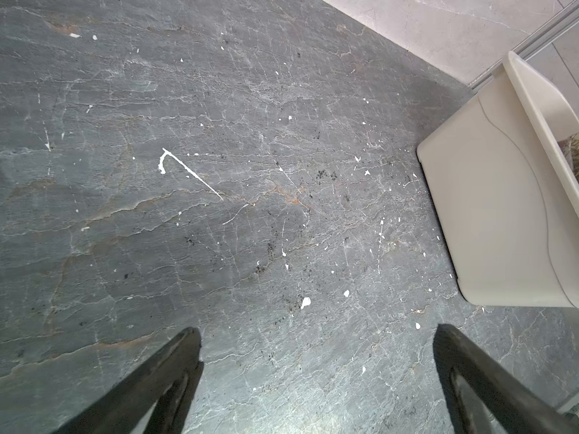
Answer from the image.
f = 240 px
Prompt: sideways move needed to align with the box at (491, 210)? Give it in meters.
Response: 0.234 right

Prompt: From the tips of the fingers, how far forward along the approach axis is the box at (491, 210)? Give it in meters. Digits only.
Response: 0.229

